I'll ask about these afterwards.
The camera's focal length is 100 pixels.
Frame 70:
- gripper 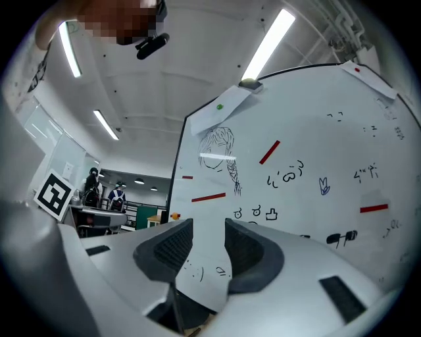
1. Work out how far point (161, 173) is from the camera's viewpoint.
The camera is separated from point (161, 173) by 3.85 m.
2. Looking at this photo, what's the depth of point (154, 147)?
The range from the camera to point (154, 147) is 3.86 m.
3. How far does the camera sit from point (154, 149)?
The depth of point (154, 149) is 3.85 m.
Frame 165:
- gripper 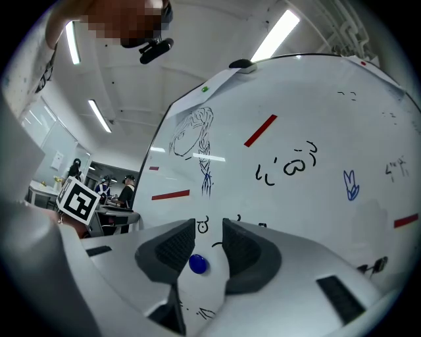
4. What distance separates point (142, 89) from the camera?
The camera sees point (142, 89) at a depth of 1.96 m.
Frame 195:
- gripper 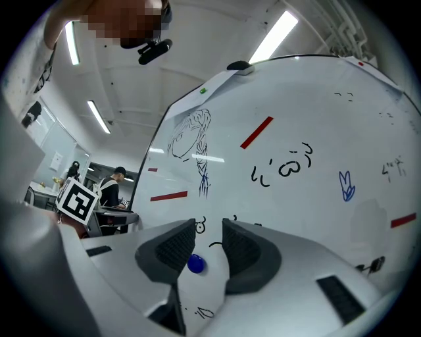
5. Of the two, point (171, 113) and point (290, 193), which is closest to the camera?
Looking at point (171, 113) and point (290, 193), the camera sits closer to point (290, 193).
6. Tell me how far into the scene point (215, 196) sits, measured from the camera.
The distance between the lens and point (215, 196) is 0.15 m.
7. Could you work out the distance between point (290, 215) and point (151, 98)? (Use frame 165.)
The distance separating point (290, 215) and point (151, 98) is roughly 3.48 m.
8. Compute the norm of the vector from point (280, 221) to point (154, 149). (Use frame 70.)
The distance from point (280, 221) to point (154, 149) is 4.58 m.
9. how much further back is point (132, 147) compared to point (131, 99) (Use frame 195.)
With point (131, 99) set to zero depth, point (132, 147) sits at 1.27 m.
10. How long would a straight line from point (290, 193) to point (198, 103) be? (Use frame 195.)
Straight-line distance, point (290, 193) to point (198, 103): 0.35 m.
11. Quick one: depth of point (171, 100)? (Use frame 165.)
Measured from the camera, point (171, 100) is 2.34 m away.
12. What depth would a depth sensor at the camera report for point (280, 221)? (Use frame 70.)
Along the camera's viewing axis, point (280, 221) is 0.17 m out.
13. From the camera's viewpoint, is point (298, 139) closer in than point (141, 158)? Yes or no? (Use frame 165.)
Yes
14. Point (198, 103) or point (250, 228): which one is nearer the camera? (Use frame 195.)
In the comparison between point (198, 103) and point (250, 228), the closer to the camera is point (250, 228).
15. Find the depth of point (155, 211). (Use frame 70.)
Along the camera's viewing axis, point (155, 211) is 2.92 m out.
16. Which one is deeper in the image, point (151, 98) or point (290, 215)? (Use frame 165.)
Ranking point (290, 215) and point (151, 98) by depth, the farther comes out as point (151, 98).
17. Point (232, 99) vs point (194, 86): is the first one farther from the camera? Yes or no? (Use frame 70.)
No
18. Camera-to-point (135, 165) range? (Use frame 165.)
Point (135, 165) lies at roughly 3.44 m from the camera.
